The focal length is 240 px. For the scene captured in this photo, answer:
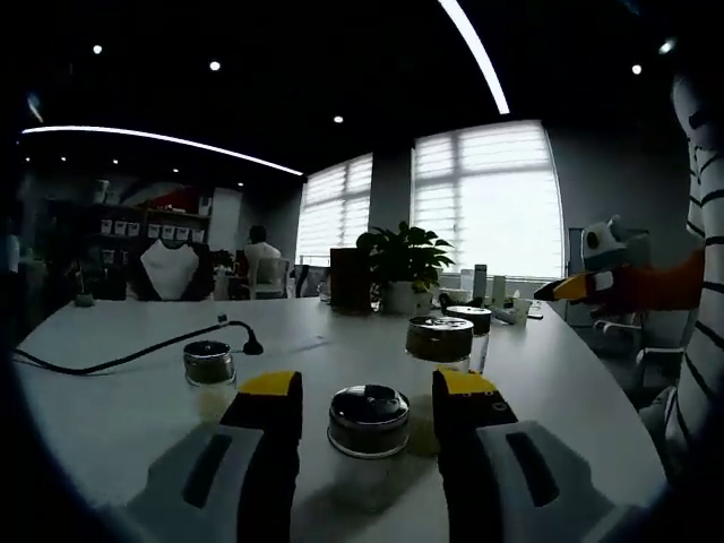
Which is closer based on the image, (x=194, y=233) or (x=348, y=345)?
(x=348, y=345)

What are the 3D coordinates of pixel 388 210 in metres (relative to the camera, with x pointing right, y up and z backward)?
(0.247, 0.737, -2.973)

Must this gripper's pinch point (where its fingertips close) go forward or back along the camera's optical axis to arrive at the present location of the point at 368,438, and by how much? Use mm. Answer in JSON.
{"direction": "back", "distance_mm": 31}

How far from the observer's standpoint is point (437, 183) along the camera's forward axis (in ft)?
8.547

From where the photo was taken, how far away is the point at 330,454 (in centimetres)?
15.5

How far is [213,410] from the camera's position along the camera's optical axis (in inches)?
5.29

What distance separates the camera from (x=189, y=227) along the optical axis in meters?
3.665

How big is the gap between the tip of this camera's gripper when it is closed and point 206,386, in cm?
12.8

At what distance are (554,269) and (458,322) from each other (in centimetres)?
234.4

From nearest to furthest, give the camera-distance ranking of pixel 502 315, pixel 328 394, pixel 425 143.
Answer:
pixel 328 394 < pixel 502 315 < pixel 425 143

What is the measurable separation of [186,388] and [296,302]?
84.1 centimetres

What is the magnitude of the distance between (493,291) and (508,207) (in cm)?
154.9

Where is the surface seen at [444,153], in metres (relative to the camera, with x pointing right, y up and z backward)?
(0.909, 1.402, -2.549)

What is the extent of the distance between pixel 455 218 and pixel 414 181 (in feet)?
2.423

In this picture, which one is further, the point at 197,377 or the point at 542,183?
the point at 542,183

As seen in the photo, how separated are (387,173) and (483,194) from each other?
1325mm

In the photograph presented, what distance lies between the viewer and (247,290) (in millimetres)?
2412

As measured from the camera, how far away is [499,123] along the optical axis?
2079 millimetres

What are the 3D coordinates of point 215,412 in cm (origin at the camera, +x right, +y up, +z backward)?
(-12.4, -11.6, -13.5)

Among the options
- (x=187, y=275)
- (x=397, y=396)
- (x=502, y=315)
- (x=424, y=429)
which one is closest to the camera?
(x=397, y=396)

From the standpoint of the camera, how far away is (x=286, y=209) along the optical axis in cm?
458.5

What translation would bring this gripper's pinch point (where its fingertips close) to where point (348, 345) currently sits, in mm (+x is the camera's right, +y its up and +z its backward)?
(-40, -111, -357)

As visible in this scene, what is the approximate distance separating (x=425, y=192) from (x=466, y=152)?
71.9cm

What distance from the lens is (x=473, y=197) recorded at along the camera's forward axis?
2328mm

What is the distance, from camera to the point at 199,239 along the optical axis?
3813 millimetres

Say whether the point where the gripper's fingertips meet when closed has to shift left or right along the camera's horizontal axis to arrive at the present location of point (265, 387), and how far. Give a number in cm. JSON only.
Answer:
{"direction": "left", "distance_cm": 4.1}

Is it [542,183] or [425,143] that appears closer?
[542,183]
